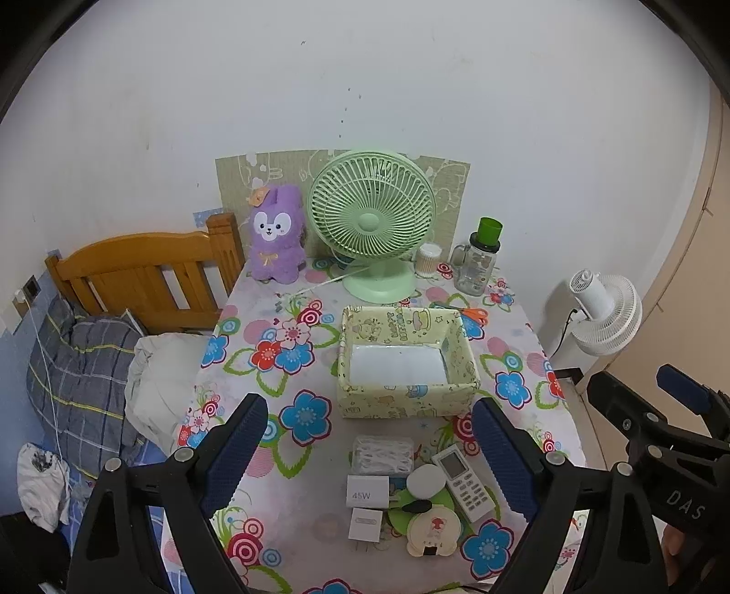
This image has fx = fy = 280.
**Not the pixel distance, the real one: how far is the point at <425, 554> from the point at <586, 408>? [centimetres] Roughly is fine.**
Around 151 cm.

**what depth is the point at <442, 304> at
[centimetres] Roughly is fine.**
The point at <442, 304> sits about 62 cm away.

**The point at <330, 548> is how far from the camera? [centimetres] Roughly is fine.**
The point at <330, 548> sits about 28 cm away.

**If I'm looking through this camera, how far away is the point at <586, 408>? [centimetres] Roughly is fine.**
It's about 118 cm away.

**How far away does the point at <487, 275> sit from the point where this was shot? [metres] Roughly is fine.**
Around 0.60 m.

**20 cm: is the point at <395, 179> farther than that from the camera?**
Yes

